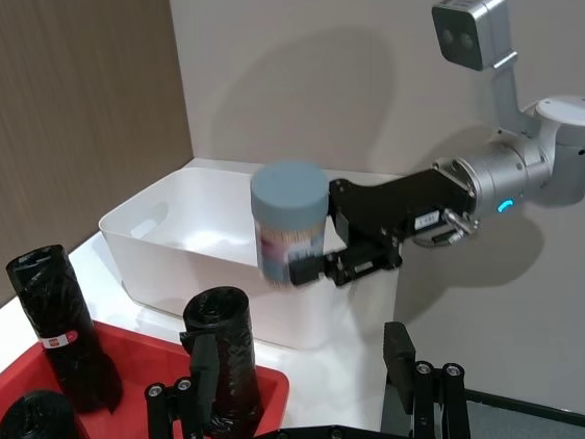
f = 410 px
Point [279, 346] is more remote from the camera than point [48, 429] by 25.3 cm.
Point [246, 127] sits 87.5 cm from the camera.
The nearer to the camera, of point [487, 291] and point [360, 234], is point [360, 234].
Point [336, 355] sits 44.9 cm from the camera.
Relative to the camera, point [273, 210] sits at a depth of 24.9 cm.
